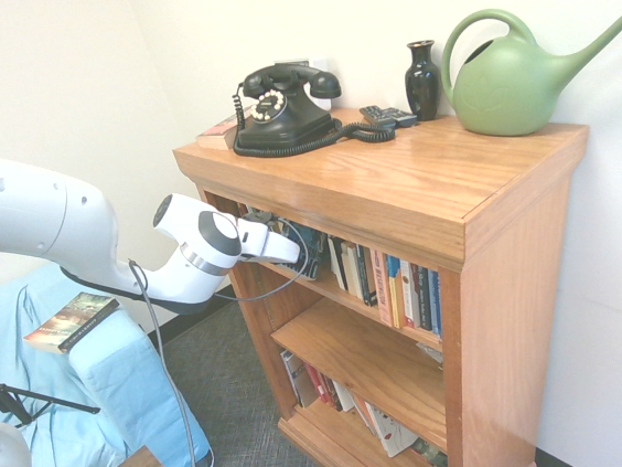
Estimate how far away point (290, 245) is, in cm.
85.4
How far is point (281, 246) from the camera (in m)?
0.841
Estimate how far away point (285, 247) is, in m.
0.846
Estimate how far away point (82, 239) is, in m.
0.539
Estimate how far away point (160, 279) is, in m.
0.733
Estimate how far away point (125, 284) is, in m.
0.658
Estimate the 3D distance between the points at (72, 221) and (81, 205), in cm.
2.2
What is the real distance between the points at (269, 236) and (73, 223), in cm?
35.9
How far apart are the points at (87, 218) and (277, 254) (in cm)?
35.3
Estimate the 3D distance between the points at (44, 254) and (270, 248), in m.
0.372
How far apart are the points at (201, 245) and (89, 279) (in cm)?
16.6
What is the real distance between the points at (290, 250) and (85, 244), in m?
0.374
